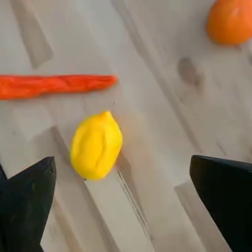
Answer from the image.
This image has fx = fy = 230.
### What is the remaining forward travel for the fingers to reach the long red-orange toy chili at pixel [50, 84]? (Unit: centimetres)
15.1

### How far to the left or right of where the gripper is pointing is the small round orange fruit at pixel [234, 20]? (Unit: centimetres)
right: 9.9

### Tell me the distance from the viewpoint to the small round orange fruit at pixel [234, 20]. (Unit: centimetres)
18.8

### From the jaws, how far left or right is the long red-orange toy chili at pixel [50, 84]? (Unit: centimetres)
left: 6.9

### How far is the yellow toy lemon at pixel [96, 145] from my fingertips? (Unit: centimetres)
10.7

